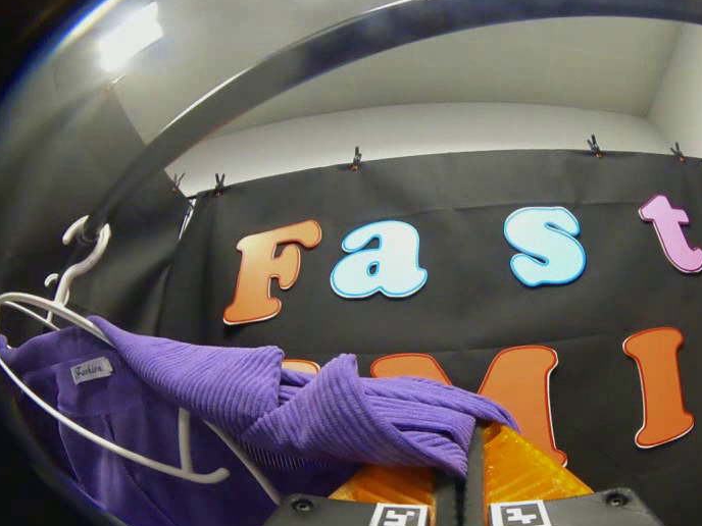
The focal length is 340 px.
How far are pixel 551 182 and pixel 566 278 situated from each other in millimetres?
214

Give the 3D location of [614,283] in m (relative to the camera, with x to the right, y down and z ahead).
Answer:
(0.388, 0.035, 0.374)

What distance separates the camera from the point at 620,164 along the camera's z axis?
45.2 centimetres

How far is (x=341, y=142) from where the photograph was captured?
0.94 m

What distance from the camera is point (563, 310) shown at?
386 mm

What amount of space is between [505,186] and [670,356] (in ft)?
1.39

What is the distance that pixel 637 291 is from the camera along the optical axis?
0.35m

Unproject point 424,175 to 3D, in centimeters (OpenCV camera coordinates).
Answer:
(12.4, -17.6, 55.2)

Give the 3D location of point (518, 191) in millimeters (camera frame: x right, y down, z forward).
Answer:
(280, -145, 498)

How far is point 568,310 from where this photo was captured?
38.4 cm

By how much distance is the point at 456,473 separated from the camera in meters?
0.08

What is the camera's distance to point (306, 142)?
0.95 meters

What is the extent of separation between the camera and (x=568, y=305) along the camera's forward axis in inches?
15.21

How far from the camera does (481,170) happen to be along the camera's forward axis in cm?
52.6
